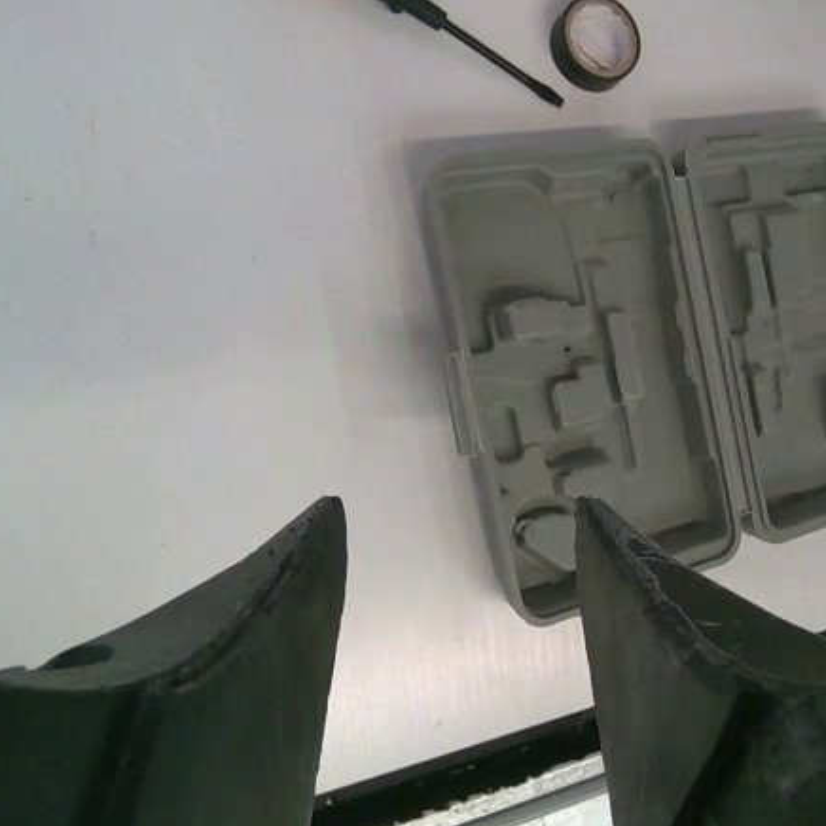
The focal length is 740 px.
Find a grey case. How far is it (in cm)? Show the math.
Position in the image: (681, 351)
Opposite edges: (638, 142), (712, 564)
Apparent span = √((712 - 638)² + (564 - 142)²) = 428 px
Physical span ≈ 20.0 cm
Depth = focal length × physical span / apparent span = 740 × 20.0 / 428 = 34.6 cm
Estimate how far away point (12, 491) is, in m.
0.268
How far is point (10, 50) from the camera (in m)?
0.269
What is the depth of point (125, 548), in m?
0.281
